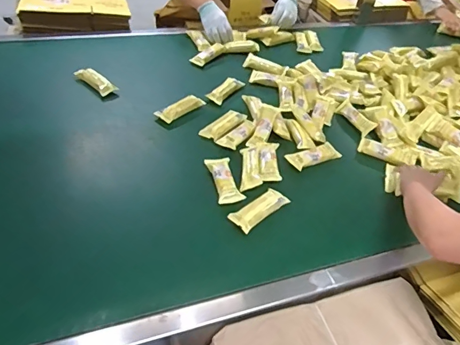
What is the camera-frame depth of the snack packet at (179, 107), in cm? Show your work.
Edge pixels: (158, 120), (201, 98)
True size across the line of sight ≈ 12.5 cm
Apparent size = √((201 - 158)² + (120 - 98)²) = 48 px
Focal length ≈ 420 px
Distance from the camera = focal length × true size / apparent size = 420 × 12.5 / 48 = 109.4 cm
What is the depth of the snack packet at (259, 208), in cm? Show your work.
Edge pixels: (236, 225), (280, 192)
True size across the line of sight ≈ 11.0 cm
Apparent size = √((280 - 236)² + (225 - 192)²) = 55 px
Distance from the camera = focal length × true size / apparent size = 420 × 11.0 / 55 = 84.0 cm
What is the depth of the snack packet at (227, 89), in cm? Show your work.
Edge pixels: (211, 102), (237, 79)
True size across the line of sight ≈ 9.8 cm
Apparent size = √((237 - 211)² + (102 - 79)²) = 35 px
Distance from the camera = focal length × true size / apparent size = 420 × 9.8 / 35 = 117.6 cm
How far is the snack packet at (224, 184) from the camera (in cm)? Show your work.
Edge pixels: (217, 158), (233, 204)
True size across the line of sight ≈ 10.2 cm
Apparent size = √((233 - 217)² + (204 - 158)²) = 49 px
Distance from the camera = focal length × true size / apparent size = 420 × 10.2 / 49 = 87.4 cm
